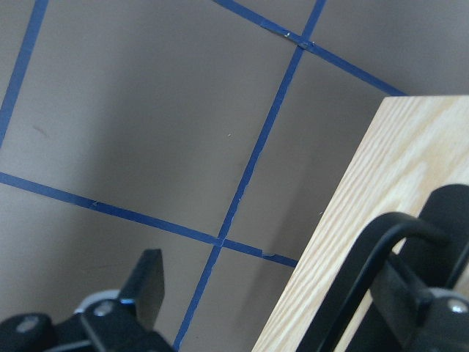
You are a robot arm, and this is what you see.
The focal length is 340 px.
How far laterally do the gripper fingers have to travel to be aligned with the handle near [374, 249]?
right: 4.2cm

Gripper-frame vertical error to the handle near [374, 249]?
up: 1.4cm

